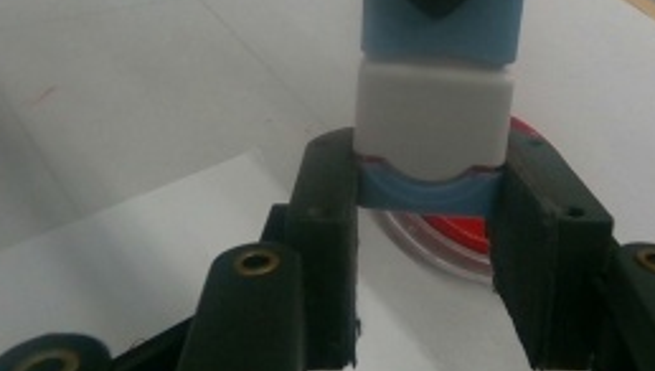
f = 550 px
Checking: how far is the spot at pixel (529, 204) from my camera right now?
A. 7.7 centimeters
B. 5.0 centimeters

A

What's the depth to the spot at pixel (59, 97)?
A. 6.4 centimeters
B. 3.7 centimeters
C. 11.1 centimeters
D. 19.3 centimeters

D

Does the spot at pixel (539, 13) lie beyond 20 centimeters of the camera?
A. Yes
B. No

A

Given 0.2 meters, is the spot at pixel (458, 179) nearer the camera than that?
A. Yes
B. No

A

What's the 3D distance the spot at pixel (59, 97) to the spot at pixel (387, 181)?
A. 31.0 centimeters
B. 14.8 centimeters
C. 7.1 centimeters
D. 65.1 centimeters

B

